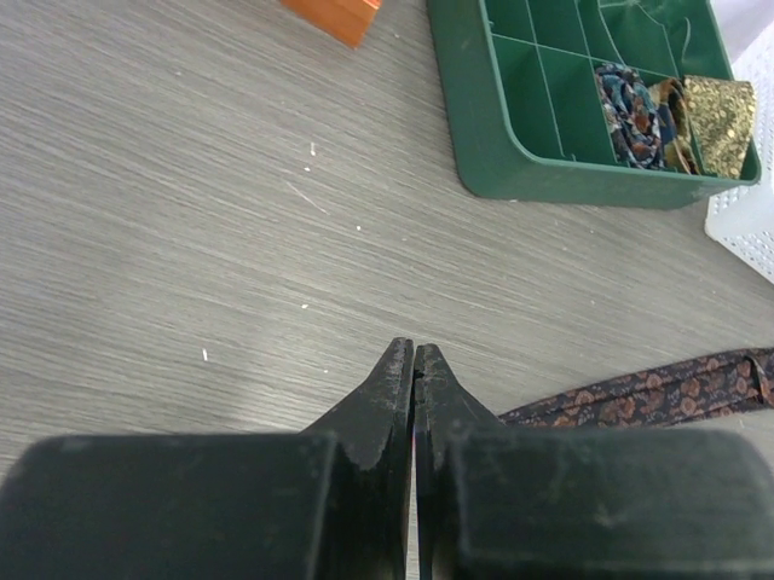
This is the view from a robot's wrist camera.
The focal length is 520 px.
Query: How much does the wrist need to advance for the fingertips to be even with the green tray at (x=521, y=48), in inches? Just the number.
Result: 13.2
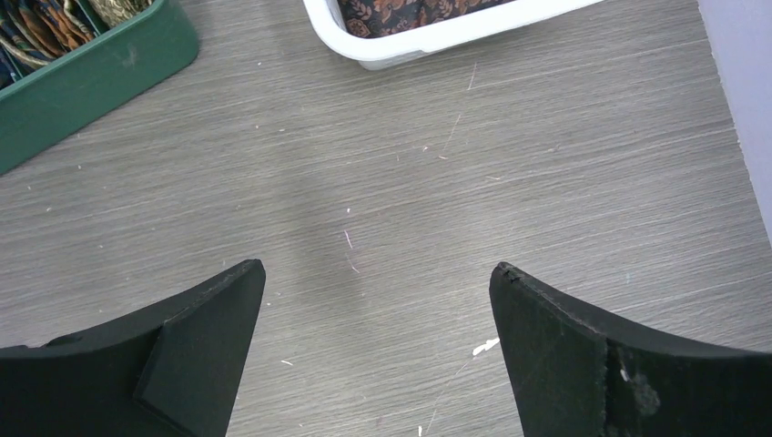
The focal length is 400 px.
Query: How much does the wrist need to advance for the fingertips to be even with the white basket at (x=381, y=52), in inches? Just the number.
Result: 6.2
